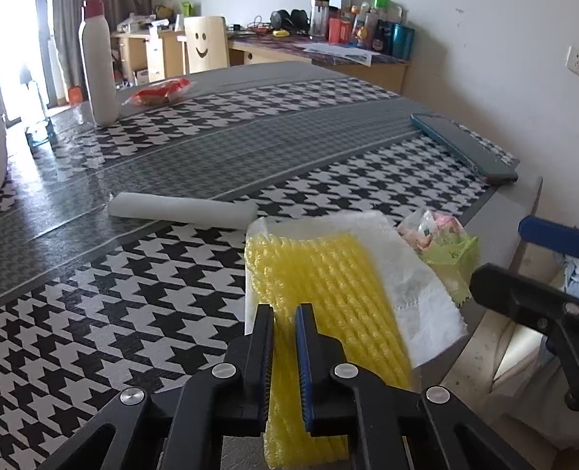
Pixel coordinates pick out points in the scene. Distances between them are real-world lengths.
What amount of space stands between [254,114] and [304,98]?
0.10 m

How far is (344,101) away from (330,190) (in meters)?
0.25

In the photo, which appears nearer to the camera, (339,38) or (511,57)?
(511,57)

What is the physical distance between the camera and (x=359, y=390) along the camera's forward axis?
6.9cm

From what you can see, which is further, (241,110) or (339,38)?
(339,38)

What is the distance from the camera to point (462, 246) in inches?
5.46

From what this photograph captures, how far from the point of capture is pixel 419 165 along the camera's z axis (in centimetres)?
28.4

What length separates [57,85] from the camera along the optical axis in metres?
2.35

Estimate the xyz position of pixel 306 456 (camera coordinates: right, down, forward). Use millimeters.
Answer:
(7, 77, 83)

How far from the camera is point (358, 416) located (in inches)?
2.37

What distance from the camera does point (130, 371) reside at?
0.376ft

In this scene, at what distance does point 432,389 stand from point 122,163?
28.5cm

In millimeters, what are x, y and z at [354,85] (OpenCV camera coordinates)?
(121, -278, 498)

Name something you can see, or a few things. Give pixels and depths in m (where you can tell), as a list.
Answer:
- white foam roll (184,211): 0.185 m
- houndstooth table (39,335): 0.115 m
- white tissue sheet (407,267): 0.144 m
- red packet (160,90): 0.346 m
- pump bottle (97,58): 0.251 m
- yellow foam net (330,286)

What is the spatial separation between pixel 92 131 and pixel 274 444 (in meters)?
0.38

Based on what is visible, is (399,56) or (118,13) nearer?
(399,56)

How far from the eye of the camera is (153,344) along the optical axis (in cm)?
12.7

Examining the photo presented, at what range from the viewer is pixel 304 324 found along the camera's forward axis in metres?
0.10
